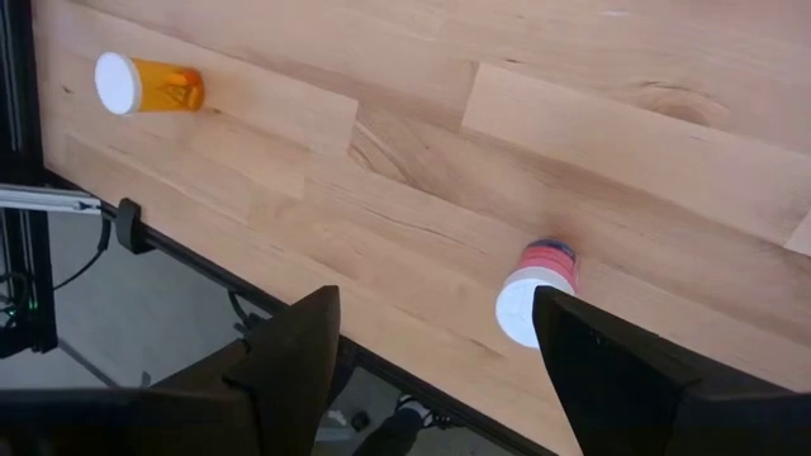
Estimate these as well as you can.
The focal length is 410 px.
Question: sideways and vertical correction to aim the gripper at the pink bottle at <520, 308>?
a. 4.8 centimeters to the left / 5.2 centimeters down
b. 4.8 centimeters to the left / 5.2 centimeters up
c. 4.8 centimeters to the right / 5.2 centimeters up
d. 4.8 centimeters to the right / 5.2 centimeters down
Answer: d. 4.8 centimeters to the right / 5.2 centimeters down

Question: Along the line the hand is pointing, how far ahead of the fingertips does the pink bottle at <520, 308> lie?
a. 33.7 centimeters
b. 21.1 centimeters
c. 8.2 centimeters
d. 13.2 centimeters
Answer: c. 8.2 centimeters

